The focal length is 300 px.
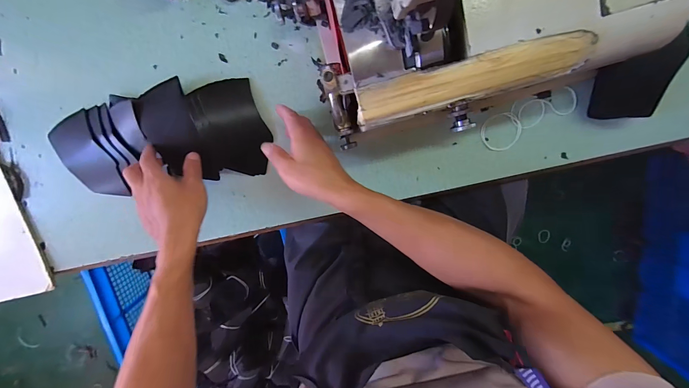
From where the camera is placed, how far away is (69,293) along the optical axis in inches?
56.41

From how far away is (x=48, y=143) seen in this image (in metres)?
0.45

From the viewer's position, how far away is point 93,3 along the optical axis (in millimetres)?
424

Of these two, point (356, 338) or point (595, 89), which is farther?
point (595, 89)

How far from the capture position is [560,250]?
151.5 cm

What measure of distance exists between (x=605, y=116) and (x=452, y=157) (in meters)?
0.24

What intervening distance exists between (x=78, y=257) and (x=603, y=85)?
0.87m

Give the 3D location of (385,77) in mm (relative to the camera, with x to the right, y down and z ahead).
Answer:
(43, -121, 309)

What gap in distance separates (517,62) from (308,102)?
27.2cm

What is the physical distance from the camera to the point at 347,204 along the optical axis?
334mm

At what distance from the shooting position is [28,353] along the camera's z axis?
144.4 centimetres

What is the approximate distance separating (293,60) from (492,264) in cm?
37.7

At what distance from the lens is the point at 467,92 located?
0.32m

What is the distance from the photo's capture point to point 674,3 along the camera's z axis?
301mm

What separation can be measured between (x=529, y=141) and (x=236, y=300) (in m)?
0.86

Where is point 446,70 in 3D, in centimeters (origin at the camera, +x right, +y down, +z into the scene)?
(10.4, -12.6, 30.6)

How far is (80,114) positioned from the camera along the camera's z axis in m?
0.44

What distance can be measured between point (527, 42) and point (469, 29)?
6.2cm

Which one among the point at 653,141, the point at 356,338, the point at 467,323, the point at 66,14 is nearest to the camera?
the point at 467,323

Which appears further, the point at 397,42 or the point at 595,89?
the point at 595,89

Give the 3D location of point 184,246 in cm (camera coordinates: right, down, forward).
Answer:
(-18.5, 6.0, 34.5)

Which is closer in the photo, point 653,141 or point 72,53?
point 72,53

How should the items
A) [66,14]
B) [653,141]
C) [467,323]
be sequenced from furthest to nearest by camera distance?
1. [653,141]
2. [66,14]
3. [467,323]
